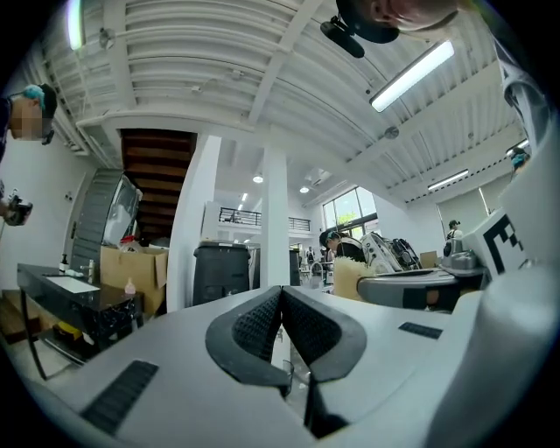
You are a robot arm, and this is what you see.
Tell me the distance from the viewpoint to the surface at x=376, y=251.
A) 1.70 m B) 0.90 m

B

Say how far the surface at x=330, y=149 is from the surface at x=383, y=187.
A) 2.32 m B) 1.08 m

A

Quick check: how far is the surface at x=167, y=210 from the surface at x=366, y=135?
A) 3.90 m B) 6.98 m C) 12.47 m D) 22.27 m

A

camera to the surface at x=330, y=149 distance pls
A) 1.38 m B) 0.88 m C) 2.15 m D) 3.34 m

C

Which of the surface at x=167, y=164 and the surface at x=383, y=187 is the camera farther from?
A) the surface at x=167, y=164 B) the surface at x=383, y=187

B

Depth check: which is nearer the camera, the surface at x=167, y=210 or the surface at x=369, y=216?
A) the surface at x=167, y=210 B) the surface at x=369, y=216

A

